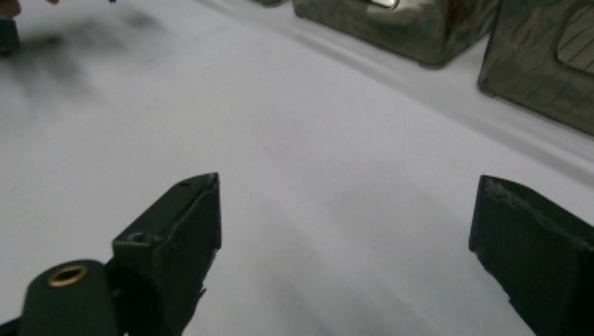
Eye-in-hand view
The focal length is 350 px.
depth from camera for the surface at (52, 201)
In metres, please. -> Roughly 0.190 metres from the viewpoint.
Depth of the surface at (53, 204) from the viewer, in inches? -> Estimated at 7.4 inches.
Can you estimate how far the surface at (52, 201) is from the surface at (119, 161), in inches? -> Straight line: 1.5 inches.
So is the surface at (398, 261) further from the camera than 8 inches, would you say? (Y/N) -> N.
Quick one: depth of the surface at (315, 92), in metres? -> Depth: 0.223 metres.
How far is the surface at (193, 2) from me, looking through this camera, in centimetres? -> Estimated at 36.0 centimetres.
